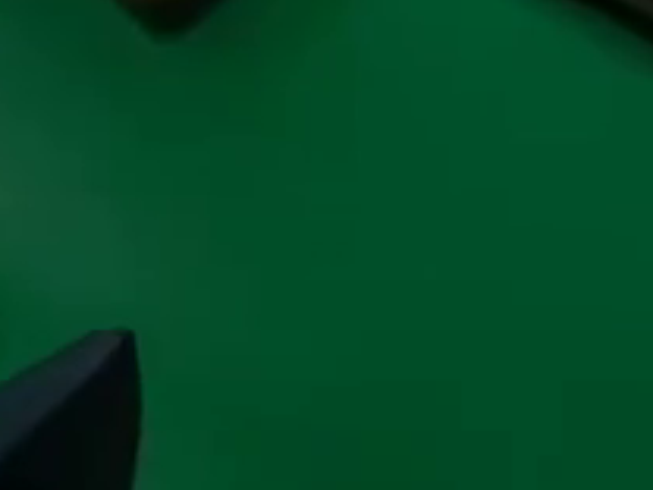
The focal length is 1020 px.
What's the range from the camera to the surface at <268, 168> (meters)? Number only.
0.472
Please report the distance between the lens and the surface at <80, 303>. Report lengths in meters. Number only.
0.474
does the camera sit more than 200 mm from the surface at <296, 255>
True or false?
true
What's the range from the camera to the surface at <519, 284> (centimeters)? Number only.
39.8
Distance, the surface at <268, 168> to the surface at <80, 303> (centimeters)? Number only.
10.6
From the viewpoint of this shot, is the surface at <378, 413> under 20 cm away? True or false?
false
